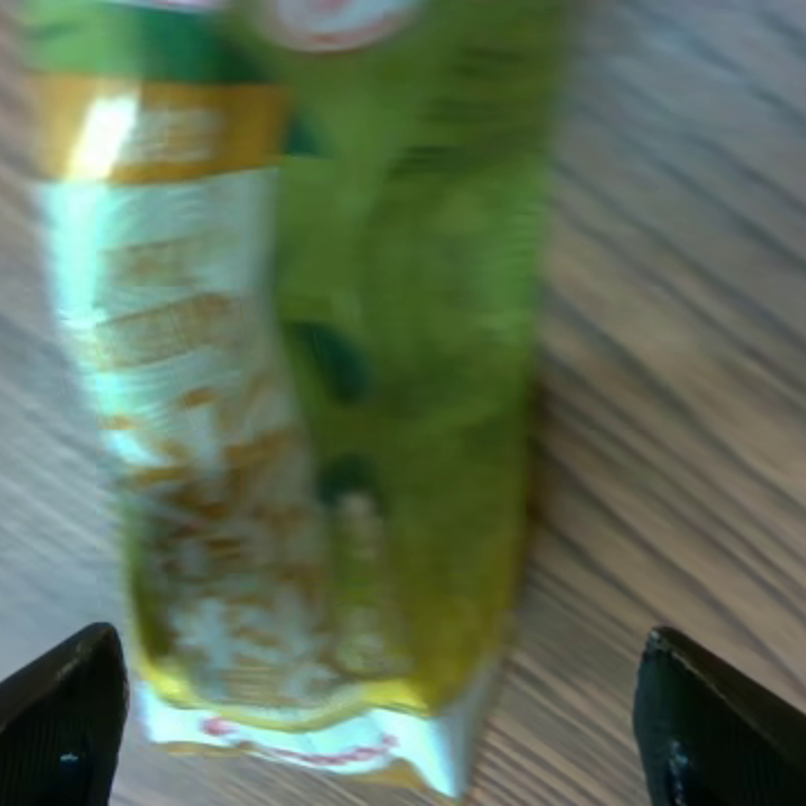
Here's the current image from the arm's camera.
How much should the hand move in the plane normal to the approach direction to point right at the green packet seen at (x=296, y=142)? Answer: Left 1 centimeter, then up 6 centimeters.
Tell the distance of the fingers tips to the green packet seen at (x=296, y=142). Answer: 7 centimeters.
